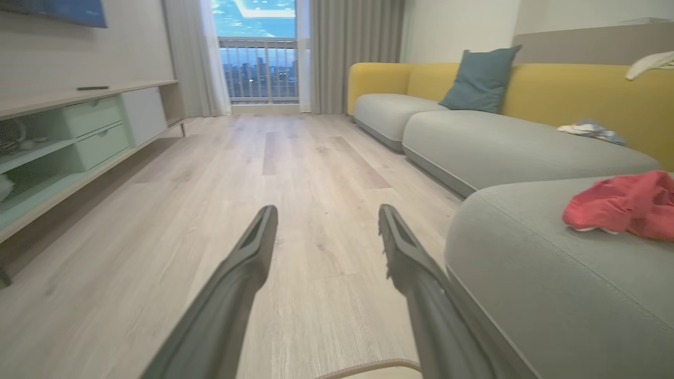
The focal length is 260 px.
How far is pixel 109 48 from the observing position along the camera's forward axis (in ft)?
6.064

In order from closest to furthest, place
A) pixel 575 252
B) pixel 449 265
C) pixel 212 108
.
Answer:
pixel 575 252, pixel 449 265, pixel 212 108

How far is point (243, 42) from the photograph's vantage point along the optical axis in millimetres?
3369

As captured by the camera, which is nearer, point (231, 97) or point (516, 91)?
point (516, 91)

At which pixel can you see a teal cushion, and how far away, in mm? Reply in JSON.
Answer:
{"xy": [481, 78], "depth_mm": 1708}

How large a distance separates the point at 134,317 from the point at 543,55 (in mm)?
2447

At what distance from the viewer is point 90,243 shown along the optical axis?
3.113ft

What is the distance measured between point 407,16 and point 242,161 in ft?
10.128

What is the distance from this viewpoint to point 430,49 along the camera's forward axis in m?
2.965

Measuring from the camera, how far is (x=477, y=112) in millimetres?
1647

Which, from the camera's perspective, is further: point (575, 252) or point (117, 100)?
point (117, 100)

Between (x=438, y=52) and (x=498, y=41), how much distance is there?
0.842 metres

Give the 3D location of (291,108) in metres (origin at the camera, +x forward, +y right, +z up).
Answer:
(3.718, -0.615, 1.054)

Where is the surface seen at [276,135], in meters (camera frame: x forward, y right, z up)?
(2.499, -0.560, 0.443)

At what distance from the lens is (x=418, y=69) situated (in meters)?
2.676

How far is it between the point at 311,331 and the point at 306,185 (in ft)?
2.944

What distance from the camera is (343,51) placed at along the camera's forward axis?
3499 millimetres

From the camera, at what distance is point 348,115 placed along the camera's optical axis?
352.6 centimetres
